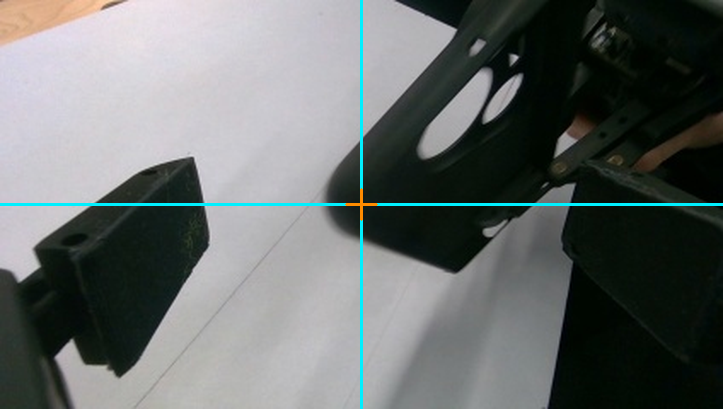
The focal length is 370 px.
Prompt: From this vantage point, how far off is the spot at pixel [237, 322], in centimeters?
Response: 22.0 centimetres.

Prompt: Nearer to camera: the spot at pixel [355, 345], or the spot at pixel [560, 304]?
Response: The spot at pixel [355, 345].

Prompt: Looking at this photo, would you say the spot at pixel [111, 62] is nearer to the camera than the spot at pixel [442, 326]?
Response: No.

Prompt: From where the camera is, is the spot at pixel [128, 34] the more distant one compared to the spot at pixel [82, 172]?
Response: Yes.

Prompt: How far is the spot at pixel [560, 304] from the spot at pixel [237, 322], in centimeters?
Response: 22.7 centimetres.

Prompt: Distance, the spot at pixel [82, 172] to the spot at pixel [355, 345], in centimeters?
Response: 22.3 centimetres.

